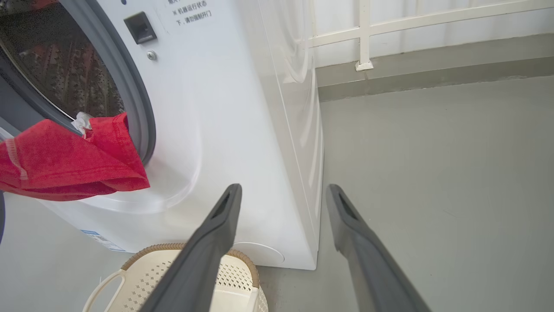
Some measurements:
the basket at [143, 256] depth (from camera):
0.411 metres
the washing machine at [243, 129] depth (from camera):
0.212 metres
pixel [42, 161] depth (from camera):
0.228 metres
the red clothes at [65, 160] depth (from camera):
0.242 metres
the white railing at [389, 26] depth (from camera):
0.833 metres
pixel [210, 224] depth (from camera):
0.077 metres
